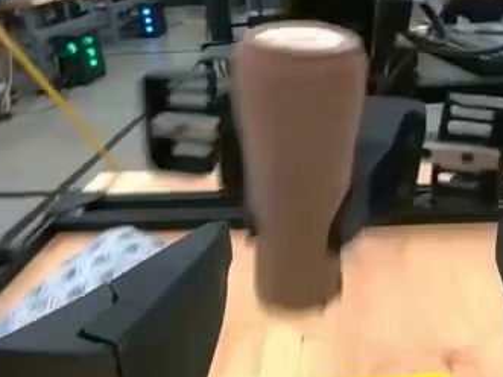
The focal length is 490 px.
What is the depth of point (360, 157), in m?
0.20
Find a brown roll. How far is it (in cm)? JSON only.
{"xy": [301, 58], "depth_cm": 14.1}
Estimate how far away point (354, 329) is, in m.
0.46
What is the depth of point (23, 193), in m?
2.56
